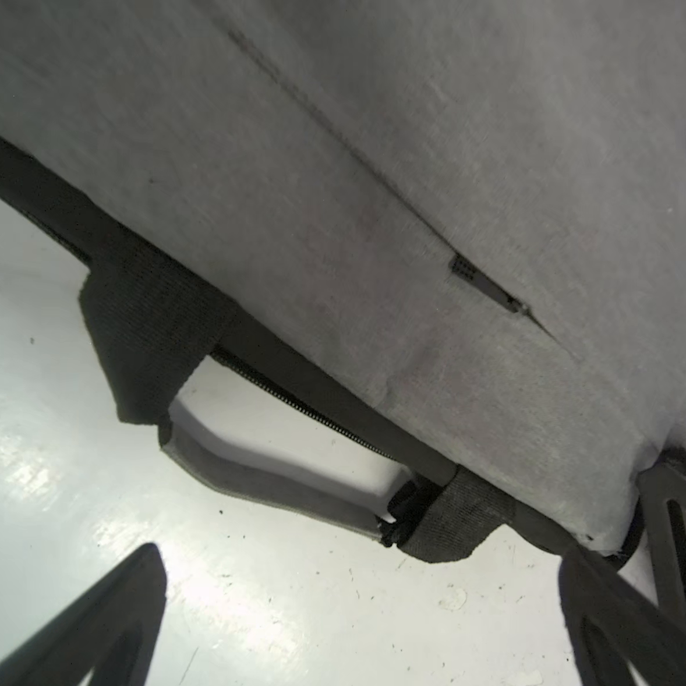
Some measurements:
Query: Required end-effector translation to the grey fabric at (x=320, y=144)?
A. 1.7 cm to the left / 8.5 cm down / 8.2 cm forward
B. 1.7 cm to the left / 8.5 cm up / 8.2 cm forward
Result: B. 1.7 cm to the left / 8.5 cm up / 8.2 cm forward
